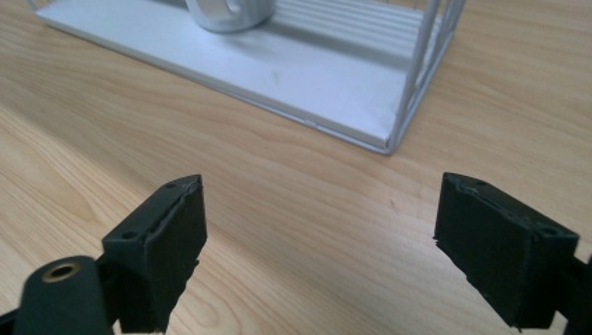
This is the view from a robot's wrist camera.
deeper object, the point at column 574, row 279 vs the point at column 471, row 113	the point at column 471, row 113
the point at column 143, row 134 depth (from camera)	230mm
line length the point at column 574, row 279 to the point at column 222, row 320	142mm
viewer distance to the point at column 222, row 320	154mm
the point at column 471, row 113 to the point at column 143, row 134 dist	244mm
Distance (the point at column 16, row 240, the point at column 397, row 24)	318mm
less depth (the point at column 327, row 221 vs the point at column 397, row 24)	the point at column 327, row 221
